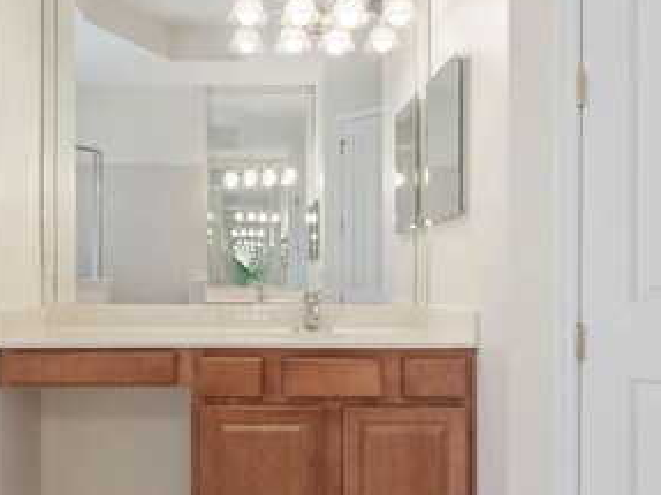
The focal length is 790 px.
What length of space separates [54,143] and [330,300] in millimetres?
1260

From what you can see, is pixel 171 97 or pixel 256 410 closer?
pixel 256 410

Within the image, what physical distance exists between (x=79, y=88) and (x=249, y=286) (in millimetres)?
1046

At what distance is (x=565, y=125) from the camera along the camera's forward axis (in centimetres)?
216

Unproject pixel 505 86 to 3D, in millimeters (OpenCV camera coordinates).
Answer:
(472, -446, 2322)

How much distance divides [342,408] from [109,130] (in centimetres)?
145

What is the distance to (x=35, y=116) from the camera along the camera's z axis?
2.92 metres

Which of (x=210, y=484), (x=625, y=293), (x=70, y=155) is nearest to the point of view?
(x=625, y=293)

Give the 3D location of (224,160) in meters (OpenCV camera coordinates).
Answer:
(-0.44, -0.35, 3.19)

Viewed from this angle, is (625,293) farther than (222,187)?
No

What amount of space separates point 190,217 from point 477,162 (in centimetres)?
118

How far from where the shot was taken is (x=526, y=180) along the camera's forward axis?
225 cm

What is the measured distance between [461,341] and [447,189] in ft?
1.72

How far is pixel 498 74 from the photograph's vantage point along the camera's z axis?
238 cm

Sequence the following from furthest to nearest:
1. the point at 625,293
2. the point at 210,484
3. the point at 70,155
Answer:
1. the point at 70,155
2. the point at 210,484
3. the point at 625,293

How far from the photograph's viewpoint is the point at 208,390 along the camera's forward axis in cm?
253

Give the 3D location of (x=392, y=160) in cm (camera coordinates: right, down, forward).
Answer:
(23, -34, 323)

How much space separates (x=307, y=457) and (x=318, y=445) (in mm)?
53

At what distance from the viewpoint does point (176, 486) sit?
3.09m

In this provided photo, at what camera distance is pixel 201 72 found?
320 cm

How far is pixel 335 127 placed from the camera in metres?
3.24

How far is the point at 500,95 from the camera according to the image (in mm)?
2363

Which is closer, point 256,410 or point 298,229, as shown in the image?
point 256,410
